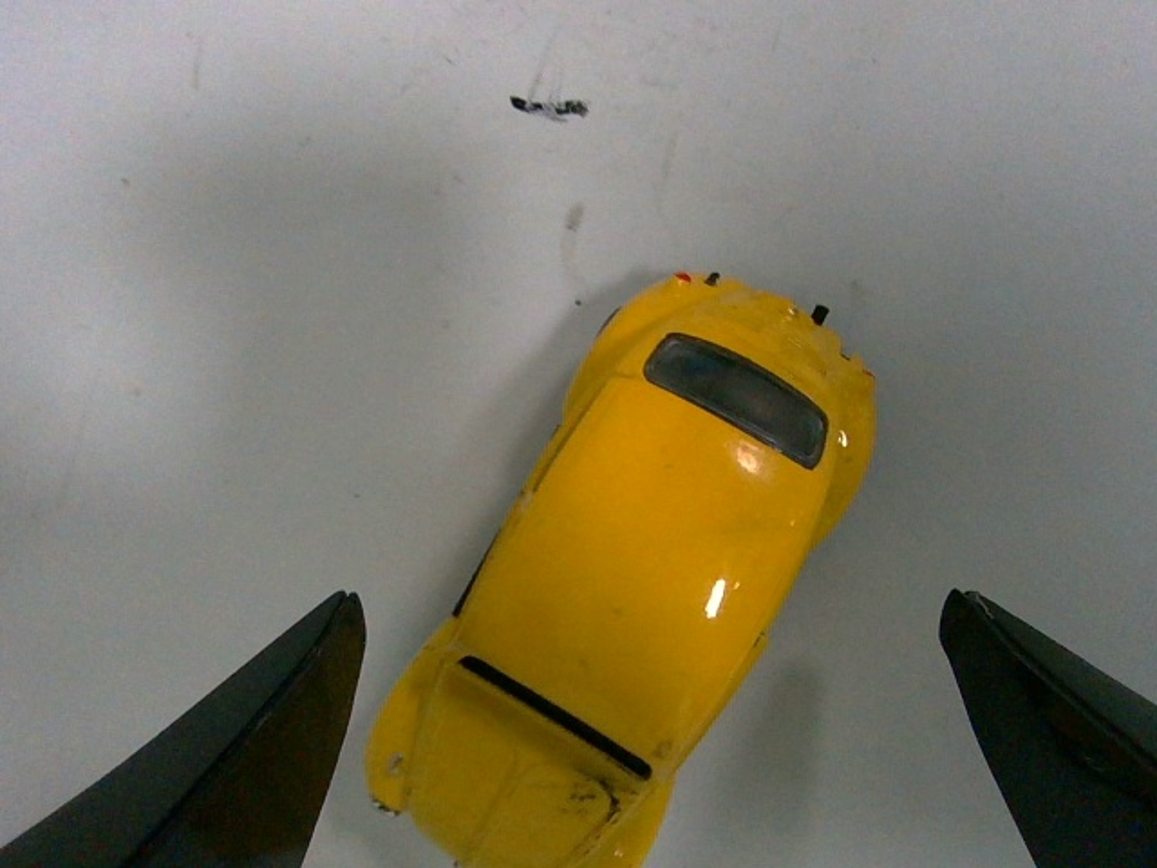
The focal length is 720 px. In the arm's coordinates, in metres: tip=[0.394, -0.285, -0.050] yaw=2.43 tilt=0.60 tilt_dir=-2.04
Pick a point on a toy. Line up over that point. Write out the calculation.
Toy: at (709, 451)
Spot straight below the gripper: (640, 596)
Offset right in the picture ≈ 0.009 m
Offset up in the picture ≈ 0.020 m
Picture right, in the arm's axes = (cos(yaw), sin(yaw)) = (cos(2.43), sin(2.43)) = (-0.757, 0.653)
Picture up, in the arm's axes = (-sin(yaw), cos(yaw)) = (-0.653, -0.757)
Move = offset right × picture right + offset up × picture up = 0.009 × (-0.757, 0.653) + 0.020 × (-0.653, -0.757) = (-0.020, -0.009) m
Goal = tip + move = (0.394, -0.285) + (-0.020, -0.009) = (0.374, -0.294) m
Distance to move = √((-0.020)² + (-0.009)²) = 0.022 m
Lined up already (within 0.02 m)? 0.022 ≥ 0.02, so no
